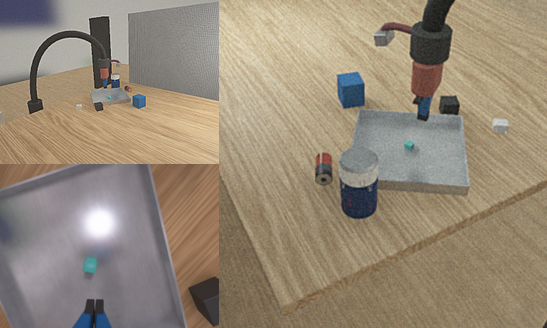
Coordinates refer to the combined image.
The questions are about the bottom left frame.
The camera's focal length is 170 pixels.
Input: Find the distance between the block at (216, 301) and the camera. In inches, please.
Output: I'd say 8.0 inches.
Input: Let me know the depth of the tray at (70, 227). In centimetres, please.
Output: Its depth is about 21.7 centimetres.
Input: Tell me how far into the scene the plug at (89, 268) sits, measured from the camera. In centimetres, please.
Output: Somewhere near 21.4 centimetres.
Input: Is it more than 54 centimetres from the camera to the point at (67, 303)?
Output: no
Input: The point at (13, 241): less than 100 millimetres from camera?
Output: no
